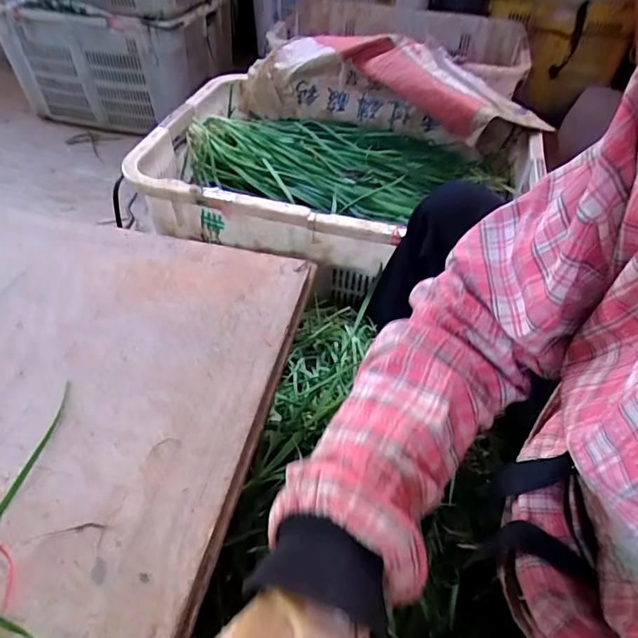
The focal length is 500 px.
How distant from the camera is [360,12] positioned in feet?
5.176

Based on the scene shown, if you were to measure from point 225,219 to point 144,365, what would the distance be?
0.341 metres

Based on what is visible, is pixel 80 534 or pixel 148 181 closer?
pixel 80 534

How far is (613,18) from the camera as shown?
1.369 meters

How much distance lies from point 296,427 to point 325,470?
1.188ft

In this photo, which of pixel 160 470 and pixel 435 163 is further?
pixel 435 163

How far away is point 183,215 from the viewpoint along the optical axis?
2.600 feet

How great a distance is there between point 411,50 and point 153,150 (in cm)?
51.4

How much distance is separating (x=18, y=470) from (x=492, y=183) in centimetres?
87.1

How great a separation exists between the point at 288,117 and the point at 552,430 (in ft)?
2.805

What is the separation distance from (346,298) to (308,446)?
0.301 meters

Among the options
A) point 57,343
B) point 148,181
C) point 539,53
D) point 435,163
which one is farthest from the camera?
point 539,53

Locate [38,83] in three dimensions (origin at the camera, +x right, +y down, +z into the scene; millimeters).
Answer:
(-818, -687, 1446)

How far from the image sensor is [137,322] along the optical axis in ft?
1.722

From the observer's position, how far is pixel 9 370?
0.478 meters

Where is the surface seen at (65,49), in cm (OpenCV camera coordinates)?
(-69.2, -73.6, 135.6)

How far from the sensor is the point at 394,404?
0.299 m

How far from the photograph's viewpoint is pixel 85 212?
4.244ft

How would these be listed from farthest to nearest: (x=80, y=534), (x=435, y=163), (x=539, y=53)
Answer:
1. (x=539, y=53)
2. (x=435, y=163)
3. (x=80, y=534)

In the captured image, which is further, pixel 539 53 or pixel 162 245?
pixel 539 53

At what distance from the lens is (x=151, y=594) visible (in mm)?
349

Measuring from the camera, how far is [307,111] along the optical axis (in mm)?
1017

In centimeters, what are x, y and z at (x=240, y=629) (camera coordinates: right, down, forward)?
(-3.6, 14.5, 23.2)
